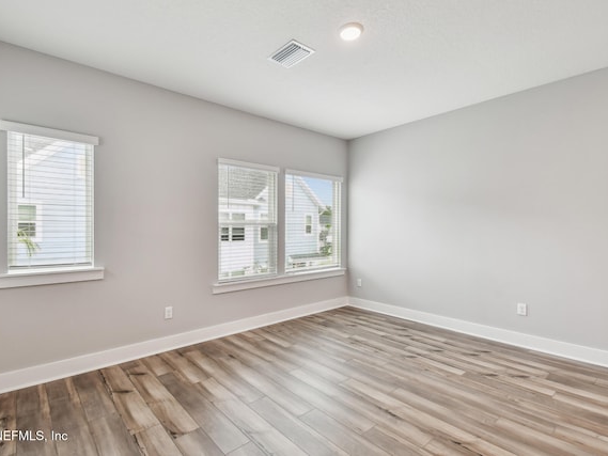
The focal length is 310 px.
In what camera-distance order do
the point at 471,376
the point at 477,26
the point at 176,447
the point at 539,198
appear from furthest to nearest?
the point at 539,198
the point at 471,376
the point at 477,26
the point at 176,447

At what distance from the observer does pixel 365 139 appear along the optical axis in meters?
4.85

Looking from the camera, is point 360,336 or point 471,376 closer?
point 471,376

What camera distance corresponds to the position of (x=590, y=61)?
9.13ft

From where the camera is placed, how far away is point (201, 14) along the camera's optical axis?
2.09m

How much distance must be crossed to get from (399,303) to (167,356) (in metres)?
3.05

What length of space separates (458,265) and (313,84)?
2.71 metres

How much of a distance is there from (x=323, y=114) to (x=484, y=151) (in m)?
1.94

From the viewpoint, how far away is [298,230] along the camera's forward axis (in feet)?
14.6

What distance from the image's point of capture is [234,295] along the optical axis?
3.68 m

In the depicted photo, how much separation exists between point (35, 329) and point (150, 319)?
89 centimetres

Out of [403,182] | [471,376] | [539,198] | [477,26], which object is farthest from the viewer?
[403,182]

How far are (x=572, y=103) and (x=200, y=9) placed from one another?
3435 millimetres

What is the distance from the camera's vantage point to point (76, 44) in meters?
2.38

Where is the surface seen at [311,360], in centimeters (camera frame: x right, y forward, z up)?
(7, 295, -127)

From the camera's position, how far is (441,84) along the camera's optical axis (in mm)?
3163

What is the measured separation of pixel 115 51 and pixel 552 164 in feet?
13.7

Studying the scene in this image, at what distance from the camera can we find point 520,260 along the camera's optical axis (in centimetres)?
339

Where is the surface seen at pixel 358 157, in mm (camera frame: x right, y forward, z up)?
(863, 4954, 1122)

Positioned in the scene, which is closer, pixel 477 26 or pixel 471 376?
pixel 477 26

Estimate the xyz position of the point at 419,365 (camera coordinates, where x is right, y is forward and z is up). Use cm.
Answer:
(105, 287, -126)

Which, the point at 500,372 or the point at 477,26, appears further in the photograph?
the point at 500,372

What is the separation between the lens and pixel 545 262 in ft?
10.6
